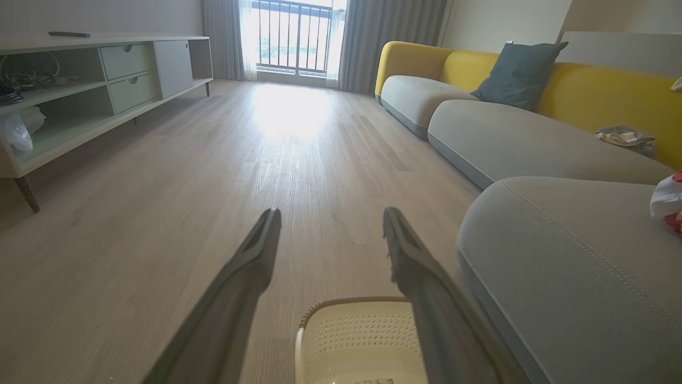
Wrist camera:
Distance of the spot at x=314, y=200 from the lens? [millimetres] 1045 mm
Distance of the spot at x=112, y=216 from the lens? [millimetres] 822 mm
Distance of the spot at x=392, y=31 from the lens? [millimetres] 3032 mm
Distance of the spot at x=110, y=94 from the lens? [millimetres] 1056 mm
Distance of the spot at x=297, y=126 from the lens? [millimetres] 1829 mm
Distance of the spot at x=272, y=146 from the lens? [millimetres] 1468 mm
